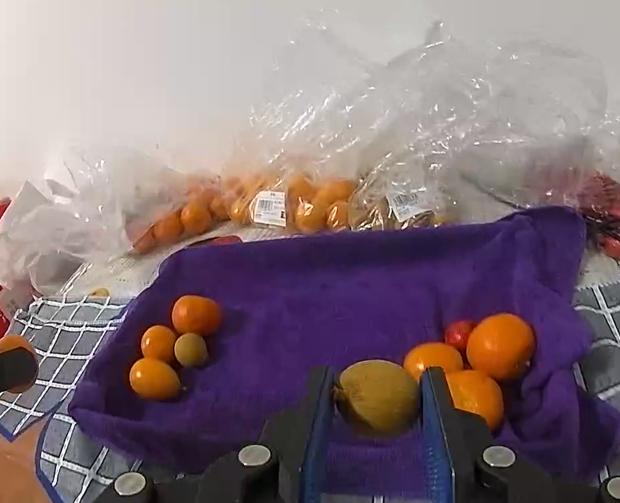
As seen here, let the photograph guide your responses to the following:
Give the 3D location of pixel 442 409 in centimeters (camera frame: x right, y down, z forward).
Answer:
(3.1, 3.9, 9.1)

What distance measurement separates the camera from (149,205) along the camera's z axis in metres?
0.480

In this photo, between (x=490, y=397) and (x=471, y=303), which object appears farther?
(x=471, y=303)

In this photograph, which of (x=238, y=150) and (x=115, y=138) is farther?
(x=115, y=138)

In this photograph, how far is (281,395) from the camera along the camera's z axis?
268 millimetres

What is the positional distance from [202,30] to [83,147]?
0.326m

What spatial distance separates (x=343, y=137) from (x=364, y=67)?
0.262ft

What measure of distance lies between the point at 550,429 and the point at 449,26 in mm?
410

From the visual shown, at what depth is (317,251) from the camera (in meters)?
0.366

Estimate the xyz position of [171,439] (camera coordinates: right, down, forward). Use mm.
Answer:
(-87, 110, 220)

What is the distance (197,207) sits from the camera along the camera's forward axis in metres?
0.520

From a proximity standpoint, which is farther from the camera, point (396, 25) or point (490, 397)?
point (396, 25)

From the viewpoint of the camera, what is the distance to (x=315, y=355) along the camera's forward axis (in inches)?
11.50

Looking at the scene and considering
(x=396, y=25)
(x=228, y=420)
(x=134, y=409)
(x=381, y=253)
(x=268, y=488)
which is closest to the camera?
(x=268, y=488)

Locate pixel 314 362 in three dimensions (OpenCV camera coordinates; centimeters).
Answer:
(0.2, 7.9, 28.5)

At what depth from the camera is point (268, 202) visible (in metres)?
0.466

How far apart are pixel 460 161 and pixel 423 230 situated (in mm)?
70

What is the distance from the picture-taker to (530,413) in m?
0.196

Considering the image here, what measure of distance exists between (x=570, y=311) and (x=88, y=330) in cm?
44.9

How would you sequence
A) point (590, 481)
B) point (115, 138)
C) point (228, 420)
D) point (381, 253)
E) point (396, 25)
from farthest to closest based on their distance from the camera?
point (115, 138), point (396, 25), point (381, 253), point (228, 420), point (590, 481)

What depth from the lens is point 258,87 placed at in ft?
1.634

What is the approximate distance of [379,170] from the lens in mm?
394

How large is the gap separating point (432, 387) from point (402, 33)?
42.5 centimetres
